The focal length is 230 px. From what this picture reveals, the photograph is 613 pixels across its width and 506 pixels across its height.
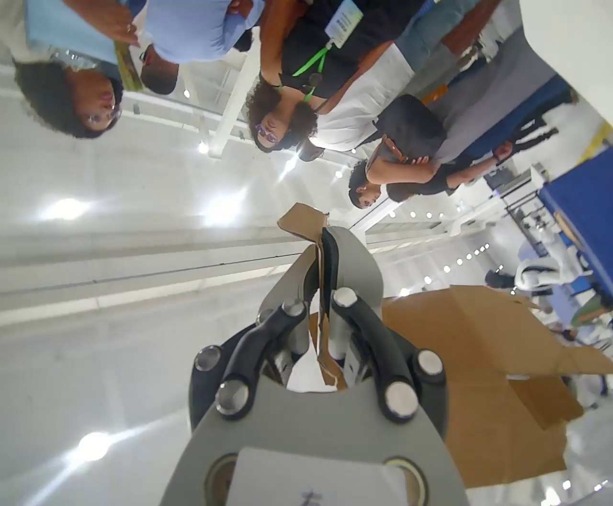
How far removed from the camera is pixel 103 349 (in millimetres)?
2999

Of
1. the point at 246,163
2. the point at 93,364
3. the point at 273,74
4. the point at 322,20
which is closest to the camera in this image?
the point at 322,20

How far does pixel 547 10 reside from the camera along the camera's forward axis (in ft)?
1.239

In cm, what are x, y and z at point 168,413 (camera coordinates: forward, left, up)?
(281.1, 206.0, -237.4)

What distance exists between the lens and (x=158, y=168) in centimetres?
383.9

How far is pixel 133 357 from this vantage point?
307.3 cm

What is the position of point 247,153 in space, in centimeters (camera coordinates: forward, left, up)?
(478.6, 151.9, 180.0)

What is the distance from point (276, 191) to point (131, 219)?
279.9cm

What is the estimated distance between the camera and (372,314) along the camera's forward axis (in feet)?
0.264

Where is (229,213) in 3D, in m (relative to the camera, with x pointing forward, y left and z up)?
(4.545, 1.815, 0.491)

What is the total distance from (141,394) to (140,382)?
0.166 meters

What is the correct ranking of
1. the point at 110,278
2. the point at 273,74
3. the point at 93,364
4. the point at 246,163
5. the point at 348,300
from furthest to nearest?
the point at 246,163 → the point at 110,278 → the point at 93,364 → the point at 273,74 → the point at 348,300

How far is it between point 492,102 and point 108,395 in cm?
482.8

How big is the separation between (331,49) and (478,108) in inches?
27.62

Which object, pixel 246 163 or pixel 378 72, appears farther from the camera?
pixel 246 163

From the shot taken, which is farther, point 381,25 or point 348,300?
point 381,25

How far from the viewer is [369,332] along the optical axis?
0.240 feet

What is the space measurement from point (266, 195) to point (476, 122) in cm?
436.1

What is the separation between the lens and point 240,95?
319.1 centimetres

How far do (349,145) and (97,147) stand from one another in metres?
4.228

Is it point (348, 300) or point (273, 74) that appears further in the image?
point (273, 74)

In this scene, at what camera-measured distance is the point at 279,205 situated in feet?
16.913

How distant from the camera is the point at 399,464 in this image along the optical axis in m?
0.046
